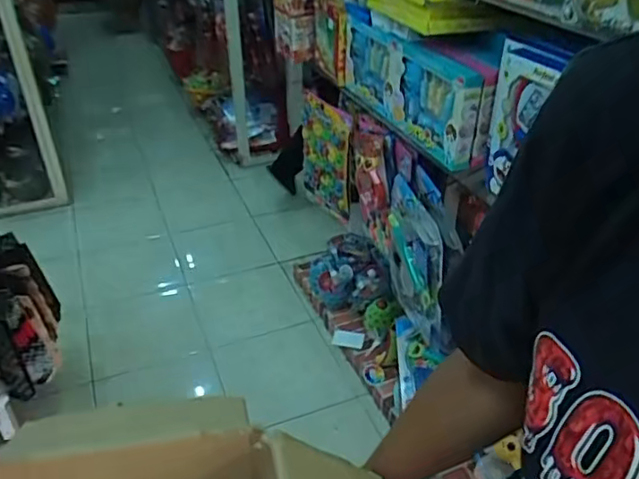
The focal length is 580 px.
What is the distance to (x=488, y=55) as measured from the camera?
1.102m

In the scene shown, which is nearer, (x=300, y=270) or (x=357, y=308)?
(x=357, y=308)

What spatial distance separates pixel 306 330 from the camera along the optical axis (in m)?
2.041

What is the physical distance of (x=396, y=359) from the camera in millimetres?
1797

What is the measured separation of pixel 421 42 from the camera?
1.199 meters

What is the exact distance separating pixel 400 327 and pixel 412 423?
1241mm

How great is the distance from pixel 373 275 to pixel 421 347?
358 millimetres

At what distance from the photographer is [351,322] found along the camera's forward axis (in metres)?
1.989

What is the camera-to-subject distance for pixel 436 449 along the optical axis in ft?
1.911

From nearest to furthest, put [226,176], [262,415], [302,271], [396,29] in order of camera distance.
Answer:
1. [396,29]
2. [262,415]
3. [302,271]
4. [226,176]

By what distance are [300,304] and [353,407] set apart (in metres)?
0.488

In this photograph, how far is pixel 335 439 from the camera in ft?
5.617

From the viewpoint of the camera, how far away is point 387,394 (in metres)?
1.779

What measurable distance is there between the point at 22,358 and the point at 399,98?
1206 millimetres

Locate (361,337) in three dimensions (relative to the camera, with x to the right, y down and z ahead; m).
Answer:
(0.138, 0.325, 1.930)

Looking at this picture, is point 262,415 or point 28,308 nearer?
point 28,308

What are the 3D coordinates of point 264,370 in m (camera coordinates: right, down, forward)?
(-0.183, 0.436, 1.934)

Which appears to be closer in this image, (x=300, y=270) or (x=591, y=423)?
(x=591, y=423)

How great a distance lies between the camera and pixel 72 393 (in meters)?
1.928

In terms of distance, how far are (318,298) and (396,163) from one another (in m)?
0.805

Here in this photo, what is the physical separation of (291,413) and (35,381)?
741 mm

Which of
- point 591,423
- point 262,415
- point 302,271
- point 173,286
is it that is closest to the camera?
point 591,423

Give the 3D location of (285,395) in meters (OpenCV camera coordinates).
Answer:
(-0.106, 0.493, 1.834)
